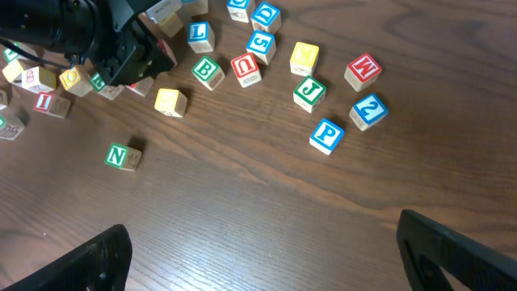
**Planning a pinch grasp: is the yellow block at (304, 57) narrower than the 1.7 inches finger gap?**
Yes

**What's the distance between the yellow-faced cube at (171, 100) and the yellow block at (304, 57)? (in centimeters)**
18.3 centimeters

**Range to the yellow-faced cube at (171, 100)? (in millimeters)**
353 millimeters

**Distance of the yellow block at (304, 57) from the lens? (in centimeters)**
33.4 centimeters

